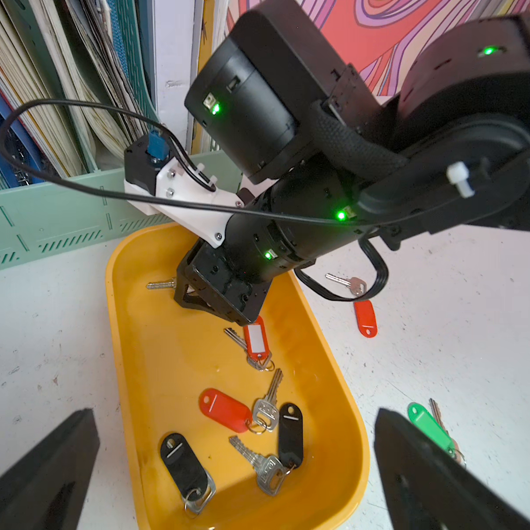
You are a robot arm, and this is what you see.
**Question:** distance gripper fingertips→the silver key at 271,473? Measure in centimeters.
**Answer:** 19.2 cm

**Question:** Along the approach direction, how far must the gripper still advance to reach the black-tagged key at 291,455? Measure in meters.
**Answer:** 0.094 m

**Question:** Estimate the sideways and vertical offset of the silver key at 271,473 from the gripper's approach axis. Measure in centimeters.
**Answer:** 3.2 cm right, then 17.1 cm down

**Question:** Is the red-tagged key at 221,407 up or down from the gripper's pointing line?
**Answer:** down

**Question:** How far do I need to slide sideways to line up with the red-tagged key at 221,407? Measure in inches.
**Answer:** 0.4 in left

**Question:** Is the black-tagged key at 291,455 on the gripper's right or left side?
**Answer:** right

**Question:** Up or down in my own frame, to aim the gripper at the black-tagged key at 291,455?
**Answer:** down

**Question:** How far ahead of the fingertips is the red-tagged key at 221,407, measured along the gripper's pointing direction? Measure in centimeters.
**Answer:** 11.9 cm

